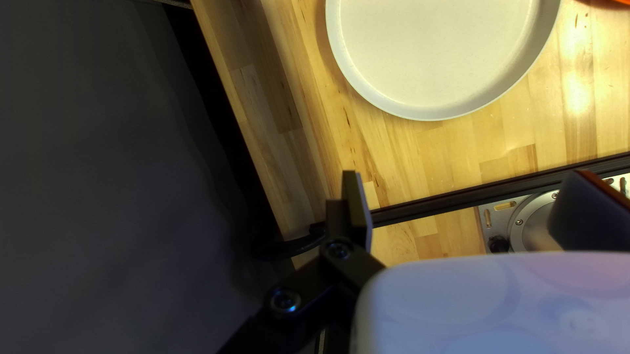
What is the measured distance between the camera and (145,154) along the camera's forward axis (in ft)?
1.46

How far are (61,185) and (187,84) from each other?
30.2cm

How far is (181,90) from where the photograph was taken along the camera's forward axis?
22.00 inches

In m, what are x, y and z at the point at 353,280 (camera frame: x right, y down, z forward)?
(0.010, 0.025, 0.092)

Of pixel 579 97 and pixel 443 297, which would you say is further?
pixel 579 97

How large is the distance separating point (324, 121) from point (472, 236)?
0.874 ft

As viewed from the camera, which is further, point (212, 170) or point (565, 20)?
point (212, 170)

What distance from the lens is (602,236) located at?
123 mm

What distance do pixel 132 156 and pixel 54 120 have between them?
0.10 meters

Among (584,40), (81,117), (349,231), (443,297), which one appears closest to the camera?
(443,297)

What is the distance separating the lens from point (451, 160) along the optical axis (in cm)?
46.3

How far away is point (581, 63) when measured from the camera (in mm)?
406

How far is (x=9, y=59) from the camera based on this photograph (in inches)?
12.16

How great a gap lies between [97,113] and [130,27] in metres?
0.16

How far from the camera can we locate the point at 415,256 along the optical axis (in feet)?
1.71

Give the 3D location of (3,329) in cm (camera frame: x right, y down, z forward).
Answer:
(-22.9, 10.7, 25.7)

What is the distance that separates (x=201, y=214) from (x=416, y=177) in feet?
1.05

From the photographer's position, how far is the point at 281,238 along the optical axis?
1.777 feet

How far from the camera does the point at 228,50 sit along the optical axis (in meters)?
0.44

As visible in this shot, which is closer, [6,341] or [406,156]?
[6,341]

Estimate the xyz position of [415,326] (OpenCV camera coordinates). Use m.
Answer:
(0.019, 0.027, 0.066)

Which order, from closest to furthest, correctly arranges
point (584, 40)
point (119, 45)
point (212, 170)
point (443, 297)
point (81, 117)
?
point (443, 297)
point (81, 117)
point (584, 40)
point (119, 45)
point (212, 170)

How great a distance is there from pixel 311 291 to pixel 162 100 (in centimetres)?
48.9
